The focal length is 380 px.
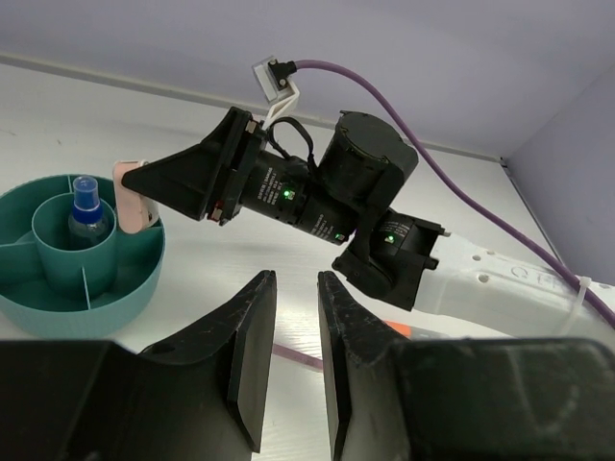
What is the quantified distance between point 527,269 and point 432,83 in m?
0.547

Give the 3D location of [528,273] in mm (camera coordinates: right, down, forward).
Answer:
(176, 30, 301)

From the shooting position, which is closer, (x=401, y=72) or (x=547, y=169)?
(x=401, y=72)

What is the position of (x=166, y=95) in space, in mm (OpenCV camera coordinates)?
(-237, -232, 617)

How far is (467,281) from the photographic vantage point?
302 millimetres

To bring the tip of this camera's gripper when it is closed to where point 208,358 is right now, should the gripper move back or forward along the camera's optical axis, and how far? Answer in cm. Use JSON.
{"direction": "back", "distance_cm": 8.8}

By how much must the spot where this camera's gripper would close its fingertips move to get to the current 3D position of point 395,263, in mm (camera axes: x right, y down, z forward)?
(78, 7, 167)

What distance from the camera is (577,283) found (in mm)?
289

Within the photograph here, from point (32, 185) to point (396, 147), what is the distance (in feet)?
1.057

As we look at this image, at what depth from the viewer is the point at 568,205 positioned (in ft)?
2.775

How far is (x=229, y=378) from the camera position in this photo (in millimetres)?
71

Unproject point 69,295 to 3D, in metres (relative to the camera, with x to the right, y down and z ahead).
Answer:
(-0.228, 0.056, 0.353)

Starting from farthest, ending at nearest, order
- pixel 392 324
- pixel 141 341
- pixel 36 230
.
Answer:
1. pixel 392 324
2. pixel 141 341
3. pixel 36 230

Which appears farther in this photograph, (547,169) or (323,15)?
(547,169)

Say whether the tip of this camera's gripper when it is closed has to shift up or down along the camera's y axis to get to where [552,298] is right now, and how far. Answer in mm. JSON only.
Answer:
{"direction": "down", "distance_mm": 31}

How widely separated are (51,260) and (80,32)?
413 millimetres

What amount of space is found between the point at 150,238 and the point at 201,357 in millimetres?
338

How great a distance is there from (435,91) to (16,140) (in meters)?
0.705

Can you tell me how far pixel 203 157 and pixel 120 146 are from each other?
282 millimetres

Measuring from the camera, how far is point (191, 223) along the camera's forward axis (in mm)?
491

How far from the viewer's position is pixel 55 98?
51.7cm

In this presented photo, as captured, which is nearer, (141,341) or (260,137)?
(260,137)

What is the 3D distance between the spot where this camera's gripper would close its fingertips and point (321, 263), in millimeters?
389

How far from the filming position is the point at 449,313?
326mm

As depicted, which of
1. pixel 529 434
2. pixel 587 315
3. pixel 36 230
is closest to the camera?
pixel 529 434

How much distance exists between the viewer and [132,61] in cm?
59.1

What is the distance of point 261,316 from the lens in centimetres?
11.3
